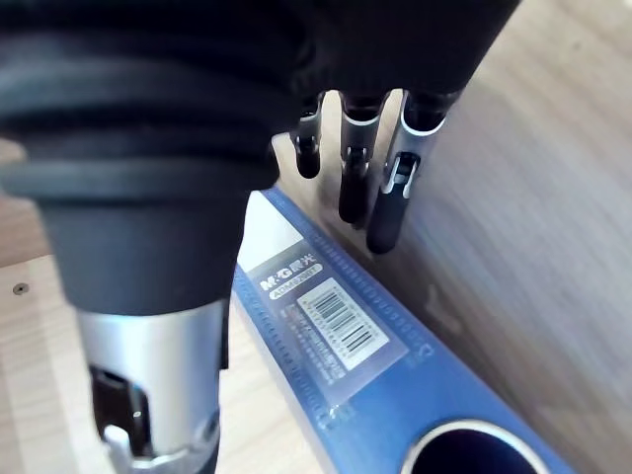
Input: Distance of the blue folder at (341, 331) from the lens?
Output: About 114 mm.
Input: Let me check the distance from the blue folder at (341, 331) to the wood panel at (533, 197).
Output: About 89 mm.
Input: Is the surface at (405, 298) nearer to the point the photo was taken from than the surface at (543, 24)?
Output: Nope.
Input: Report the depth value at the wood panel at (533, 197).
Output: About 113 mm.
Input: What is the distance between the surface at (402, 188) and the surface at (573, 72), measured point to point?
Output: About 70 mm.
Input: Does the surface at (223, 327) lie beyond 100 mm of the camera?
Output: Nope.
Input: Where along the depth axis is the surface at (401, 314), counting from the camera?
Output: About 117 mm.
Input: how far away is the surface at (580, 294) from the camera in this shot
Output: About 106 mm.
